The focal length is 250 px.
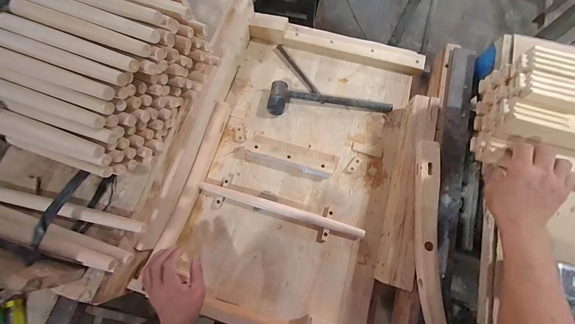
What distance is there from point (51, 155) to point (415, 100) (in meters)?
0.73

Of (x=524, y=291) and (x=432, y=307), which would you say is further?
(x=432, y=307)

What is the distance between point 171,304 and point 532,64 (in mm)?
747

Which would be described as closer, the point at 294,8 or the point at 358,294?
the point at 358,294

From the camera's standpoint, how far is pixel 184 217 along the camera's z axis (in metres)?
0.59

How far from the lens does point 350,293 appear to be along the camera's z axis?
1.838ft

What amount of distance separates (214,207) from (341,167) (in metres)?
0.34

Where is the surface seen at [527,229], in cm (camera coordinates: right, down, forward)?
(35.6, 10.0, 36.4)

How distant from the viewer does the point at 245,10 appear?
672 millimetres

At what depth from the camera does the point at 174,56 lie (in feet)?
1.36

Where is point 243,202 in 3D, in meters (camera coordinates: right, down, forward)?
(-0.110, 0.100, 0.610)

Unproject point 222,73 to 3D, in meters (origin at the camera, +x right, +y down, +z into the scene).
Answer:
(-0.166, -0.223, 0.622)

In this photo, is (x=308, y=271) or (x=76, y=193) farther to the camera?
(x=308, y=271)

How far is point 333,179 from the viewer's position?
24.91 inches

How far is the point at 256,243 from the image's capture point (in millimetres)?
591

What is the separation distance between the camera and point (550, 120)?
0.41m

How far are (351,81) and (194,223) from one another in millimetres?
576

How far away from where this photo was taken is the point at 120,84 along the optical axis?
0.34 metres

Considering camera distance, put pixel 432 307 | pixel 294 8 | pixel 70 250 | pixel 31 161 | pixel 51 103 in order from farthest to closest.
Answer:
pixel 294 8
pixel 31 161
pixel 432 307
pixel 70 250
pixel 51 103

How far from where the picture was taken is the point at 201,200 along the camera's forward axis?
61.9 cm

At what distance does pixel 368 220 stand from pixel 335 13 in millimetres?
1819

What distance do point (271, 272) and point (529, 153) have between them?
21.10 inches

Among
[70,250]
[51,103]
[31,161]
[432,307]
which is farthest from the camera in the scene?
[31,161]
